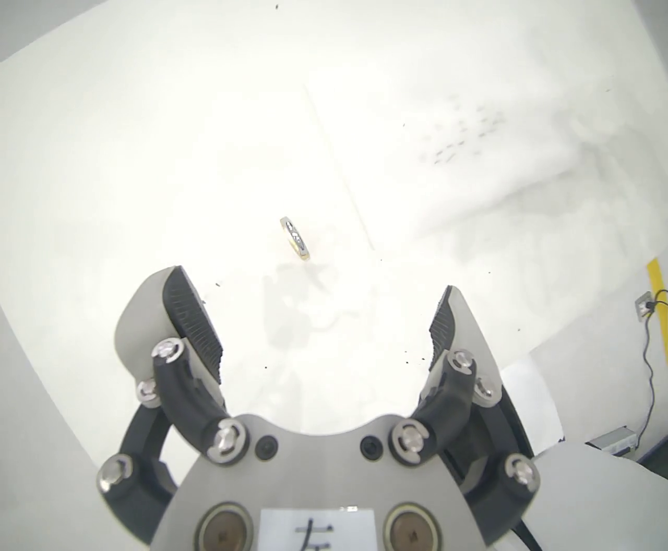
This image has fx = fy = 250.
> Check: the point at [385, 275] nearer than 200mm to camera?
A) No
B) Yes
A
> How far off is the point at [248, 269] from whoever took this picture?
A) 266mm
B) 172mm
A
> Is the gap between the camera and the point at [312, 482] smaller than 30mm?
A) No
B) Yes
A
> I want to know how far the point at [417, 30] is from the camera.
A) 495mm
B) 143mm
C) 266mm
D) 77mm
C
